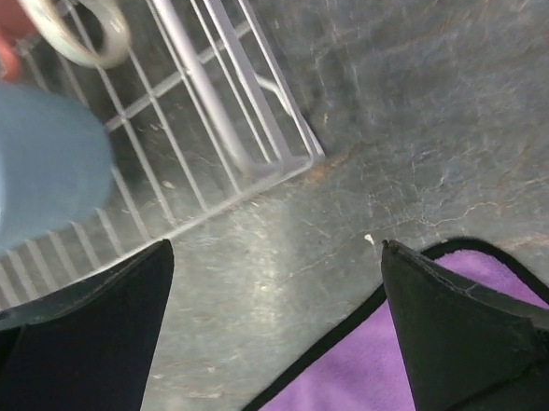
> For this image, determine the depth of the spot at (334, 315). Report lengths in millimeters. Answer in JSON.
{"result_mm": 264}
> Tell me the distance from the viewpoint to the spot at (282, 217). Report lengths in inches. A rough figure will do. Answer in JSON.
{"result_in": 10}
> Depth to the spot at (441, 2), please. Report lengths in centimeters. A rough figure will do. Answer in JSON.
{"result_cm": 21}
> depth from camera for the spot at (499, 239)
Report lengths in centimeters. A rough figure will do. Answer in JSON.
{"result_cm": 22}
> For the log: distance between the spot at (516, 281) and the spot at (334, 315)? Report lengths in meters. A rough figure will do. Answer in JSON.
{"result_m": 0.12}
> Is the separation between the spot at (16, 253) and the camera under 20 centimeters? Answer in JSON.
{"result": false}
